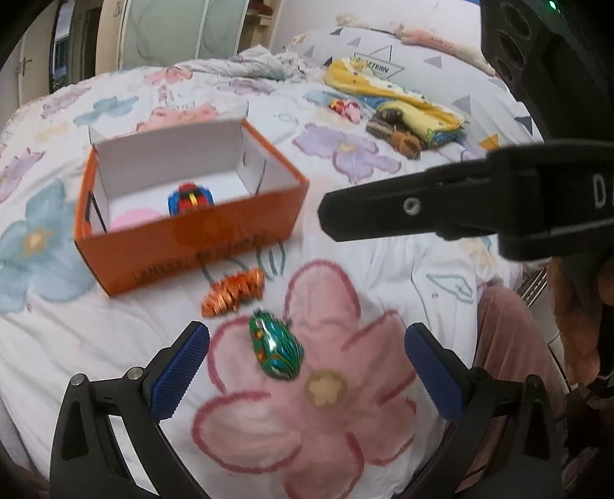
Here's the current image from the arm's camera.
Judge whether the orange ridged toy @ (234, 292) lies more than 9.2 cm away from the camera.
yes
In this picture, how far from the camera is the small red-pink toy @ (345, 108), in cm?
66.4
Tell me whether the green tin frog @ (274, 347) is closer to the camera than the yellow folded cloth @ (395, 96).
yes
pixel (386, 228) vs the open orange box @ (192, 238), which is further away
open orange box @ (192, 238)
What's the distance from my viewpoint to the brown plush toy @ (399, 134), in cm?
59.6
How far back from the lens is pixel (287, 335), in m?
0.205
